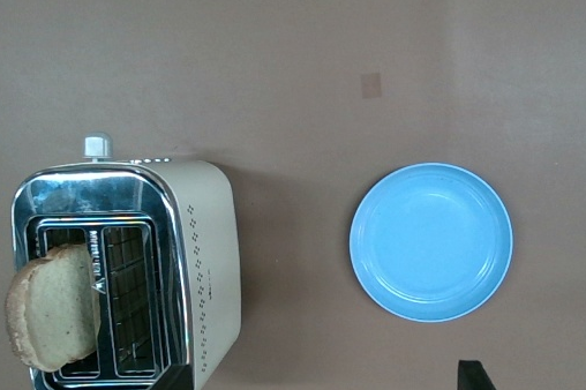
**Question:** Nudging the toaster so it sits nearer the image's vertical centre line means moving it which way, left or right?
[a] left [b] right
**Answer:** [b] right

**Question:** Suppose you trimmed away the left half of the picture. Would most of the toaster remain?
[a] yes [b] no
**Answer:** [b] no

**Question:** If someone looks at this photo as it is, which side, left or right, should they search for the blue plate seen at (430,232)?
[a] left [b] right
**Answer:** [b] right

